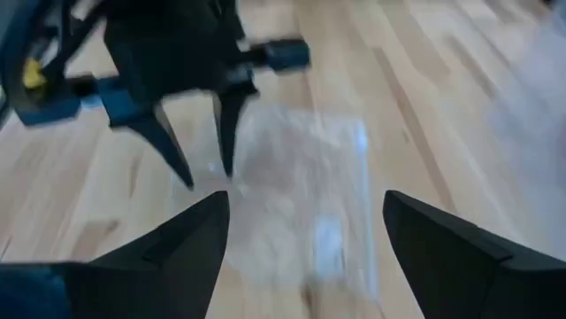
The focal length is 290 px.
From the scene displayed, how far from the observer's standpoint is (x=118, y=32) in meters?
0.133

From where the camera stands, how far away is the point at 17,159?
0.256 metres

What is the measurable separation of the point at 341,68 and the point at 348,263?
0.753 ft

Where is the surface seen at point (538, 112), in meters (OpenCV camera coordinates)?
(0.279, -0.051, 0.310)

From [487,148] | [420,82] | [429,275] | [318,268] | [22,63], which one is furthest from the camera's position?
[420,82]

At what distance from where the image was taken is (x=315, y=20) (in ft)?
1.335

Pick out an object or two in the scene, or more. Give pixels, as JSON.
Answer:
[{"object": "crumpled clear wrapper", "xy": [301, 178]}]

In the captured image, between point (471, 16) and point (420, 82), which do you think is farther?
point (471, 16)

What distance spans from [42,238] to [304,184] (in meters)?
0.208

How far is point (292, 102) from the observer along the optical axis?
1.015 feet

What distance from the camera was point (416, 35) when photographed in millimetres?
391

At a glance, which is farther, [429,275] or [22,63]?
[22,63]

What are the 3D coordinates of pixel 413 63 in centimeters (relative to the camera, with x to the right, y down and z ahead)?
(16.3, -11.8, 35.6)

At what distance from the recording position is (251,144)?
0.274 m

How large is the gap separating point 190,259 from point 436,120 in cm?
30.1

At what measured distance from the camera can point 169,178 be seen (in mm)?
250

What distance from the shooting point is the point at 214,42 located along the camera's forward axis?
0.455 feet

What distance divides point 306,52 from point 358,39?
0.221 m
